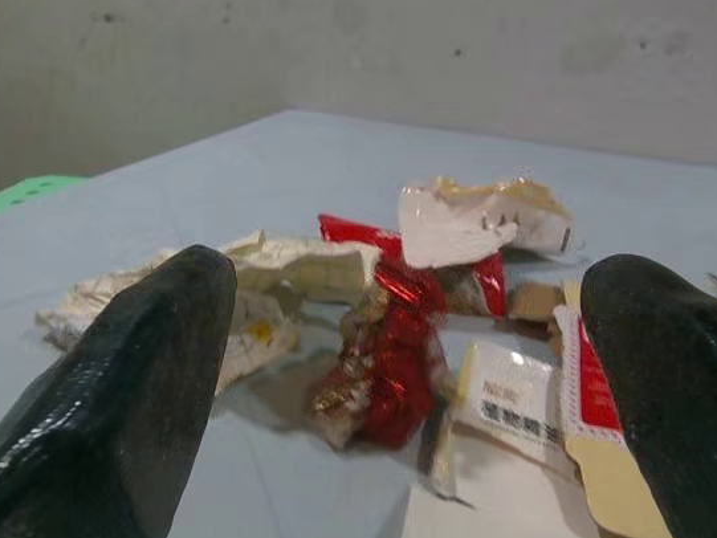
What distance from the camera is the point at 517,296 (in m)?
0.322

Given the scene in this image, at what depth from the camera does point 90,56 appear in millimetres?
914

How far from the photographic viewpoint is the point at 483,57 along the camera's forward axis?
2.748 feet

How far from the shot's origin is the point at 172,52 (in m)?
0.885

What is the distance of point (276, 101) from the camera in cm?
88.6

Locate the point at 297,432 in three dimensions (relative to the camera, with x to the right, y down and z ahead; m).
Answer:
(-0.024, 0.065, 0.219)

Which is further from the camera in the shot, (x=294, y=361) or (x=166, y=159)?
(x=166, y=159)

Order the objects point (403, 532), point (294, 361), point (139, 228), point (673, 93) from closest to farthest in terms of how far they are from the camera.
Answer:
point (403, 532), point (294, 361), point (139, 228), point (673, 93)

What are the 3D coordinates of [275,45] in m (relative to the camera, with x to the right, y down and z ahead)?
(-0.136, -0.365, 0.860)

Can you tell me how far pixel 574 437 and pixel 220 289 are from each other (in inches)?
6.82

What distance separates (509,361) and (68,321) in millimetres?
205

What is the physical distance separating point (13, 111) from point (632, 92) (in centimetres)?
109.4

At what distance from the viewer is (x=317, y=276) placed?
0.236 metres

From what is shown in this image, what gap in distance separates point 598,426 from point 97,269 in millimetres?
283

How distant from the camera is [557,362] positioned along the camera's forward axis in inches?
10.79

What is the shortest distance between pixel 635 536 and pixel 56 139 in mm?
1096

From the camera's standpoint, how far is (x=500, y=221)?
1.181 feet

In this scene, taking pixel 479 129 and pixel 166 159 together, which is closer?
pixel 166 159

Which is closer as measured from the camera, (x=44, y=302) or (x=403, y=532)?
(x=403, y=532)

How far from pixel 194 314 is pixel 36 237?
0.336 metres

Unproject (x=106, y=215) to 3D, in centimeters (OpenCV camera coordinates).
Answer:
(-18.8, -4.0, 40.0)

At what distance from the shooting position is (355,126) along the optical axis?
828 mm

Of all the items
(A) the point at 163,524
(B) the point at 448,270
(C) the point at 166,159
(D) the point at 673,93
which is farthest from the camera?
(D) the point at 673,93
